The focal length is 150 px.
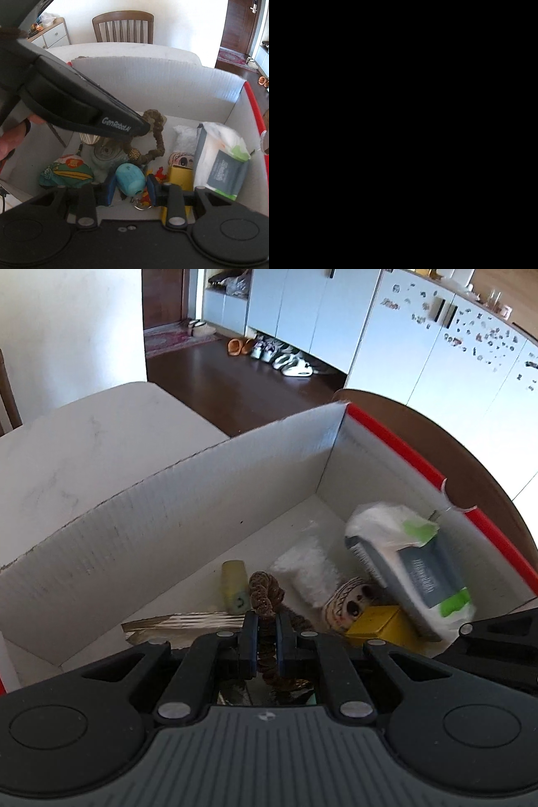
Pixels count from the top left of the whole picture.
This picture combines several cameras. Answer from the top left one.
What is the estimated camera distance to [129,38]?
102.7 centimetres

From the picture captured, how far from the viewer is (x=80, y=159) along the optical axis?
0.199 metres

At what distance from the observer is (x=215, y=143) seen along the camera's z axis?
0.527 ft

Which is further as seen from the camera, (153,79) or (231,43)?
(231,43)

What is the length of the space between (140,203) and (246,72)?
255.4 centimetres

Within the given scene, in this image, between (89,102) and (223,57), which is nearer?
(89,102)

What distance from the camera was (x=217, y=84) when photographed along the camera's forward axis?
212 millimetres

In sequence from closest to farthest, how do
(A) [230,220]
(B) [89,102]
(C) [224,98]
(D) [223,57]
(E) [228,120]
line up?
(A) [230,220], (B) [89,102], (C) [224,98], (E) [228,120], (D) [223,57]

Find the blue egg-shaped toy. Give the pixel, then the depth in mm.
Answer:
(129,179), 127 mm

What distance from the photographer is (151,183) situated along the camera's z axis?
111 mm

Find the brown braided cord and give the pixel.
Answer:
(157, 138)

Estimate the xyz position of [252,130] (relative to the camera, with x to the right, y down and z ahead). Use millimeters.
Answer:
(148, -8, 155)

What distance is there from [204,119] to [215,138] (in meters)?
0.118

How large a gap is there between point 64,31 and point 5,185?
1.409 metres

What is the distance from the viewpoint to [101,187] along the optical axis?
3.88 inches

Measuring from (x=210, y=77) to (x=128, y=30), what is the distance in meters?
1.048

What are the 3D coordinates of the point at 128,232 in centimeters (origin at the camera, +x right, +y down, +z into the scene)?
(-0.2, 3.7, 5.0)

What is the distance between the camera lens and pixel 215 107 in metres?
0.248

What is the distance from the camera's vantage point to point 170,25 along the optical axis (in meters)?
0.929
